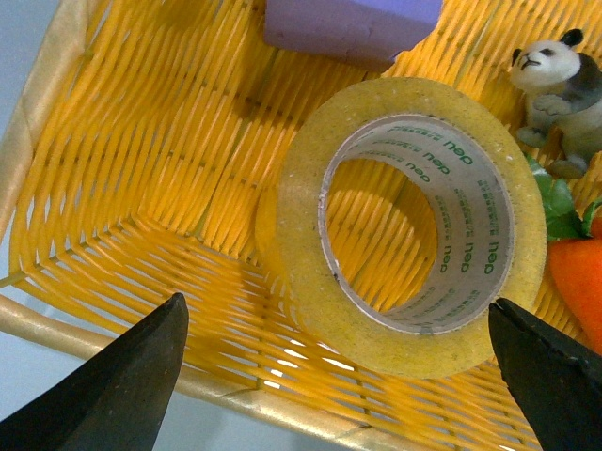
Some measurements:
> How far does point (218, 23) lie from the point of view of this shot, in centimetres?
Close to 17.2 cm.
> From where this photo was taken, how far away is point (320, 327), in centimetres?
Its depth is about 12.4 cm.
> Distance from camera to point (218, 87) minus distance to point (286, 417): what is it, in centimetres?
Depth difference is 4.2 cm.
